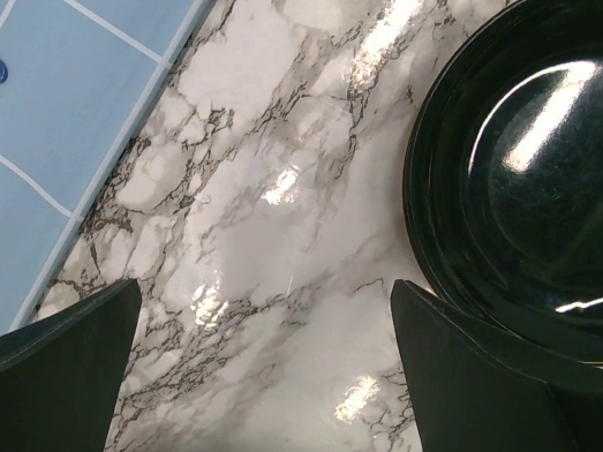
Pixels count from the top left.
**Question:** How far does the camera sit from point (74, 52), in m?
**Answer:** 0.21m

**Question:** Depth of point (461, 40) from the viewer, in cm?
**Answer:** 20cm

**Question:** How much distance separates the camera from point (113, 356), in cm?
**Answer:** 13cm

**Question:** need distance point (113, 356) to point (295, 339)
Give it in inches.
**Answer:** 4in

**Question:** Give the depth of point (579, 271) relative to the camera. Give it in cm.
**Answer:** 20cm

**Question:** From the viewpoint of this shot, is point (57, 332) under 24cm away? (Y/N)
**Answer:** Y

